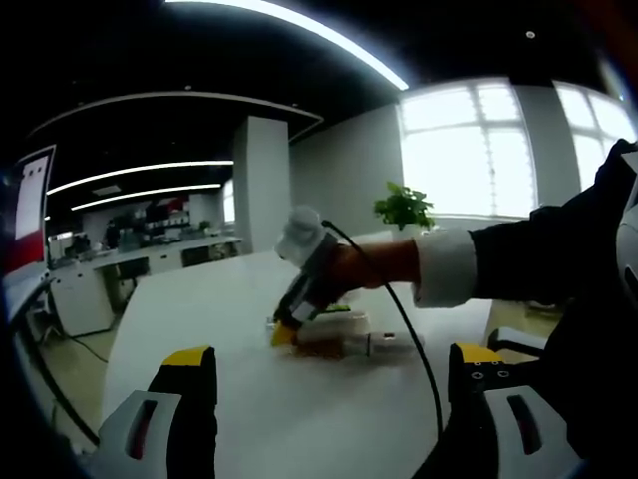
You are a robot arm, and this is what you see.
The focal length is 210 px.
The pale bottle located at x=387, y=344 or the potted plant located at x=402, y=207: which one is farther away from the camera? Answer: the potted plant
whats closer to the camera the surface at x=156, y=191 or the surface at x=381, y=78 Answer: the surface at x=381, y=78
Who is nearer to the camera, the surface at x=228, y=302 or the surface at x=469, y=254? Answer: the surface at x=469, y=254
At what distance from the camera does the surface at x=228, y=154 appear? Say it as you would aloud. Answer: four hundred three centimetres
